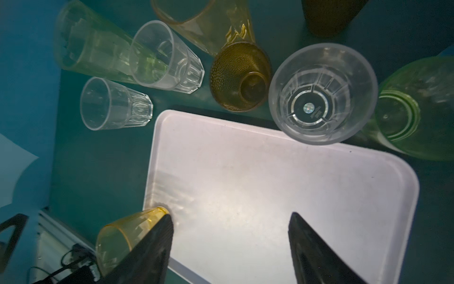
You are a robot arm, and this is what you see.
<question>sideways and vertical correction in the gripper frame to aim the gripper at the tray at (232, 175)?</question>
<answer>right 0.8 cm, then down 8.5 cm</answer>
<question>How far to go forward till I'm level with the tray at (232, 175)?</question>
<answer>14.4 cm</answer>
